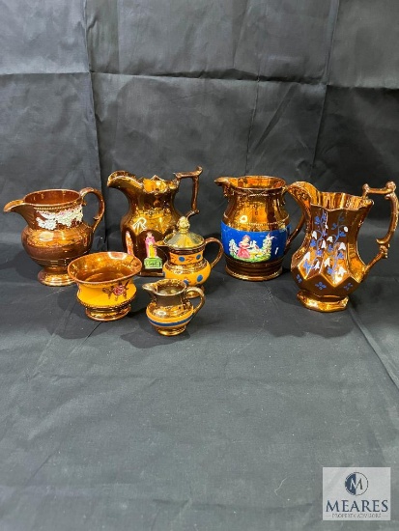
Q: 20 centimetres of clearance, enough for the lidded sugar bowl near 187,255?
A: yes
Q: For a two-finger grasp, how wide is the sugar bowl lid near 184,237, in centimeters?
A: 5.8 centimetres
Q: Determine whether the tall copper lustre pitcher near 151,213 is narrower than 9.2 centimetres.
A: no
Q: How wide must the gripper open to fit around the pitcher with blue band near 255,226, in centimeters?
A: 13.6 centimetres
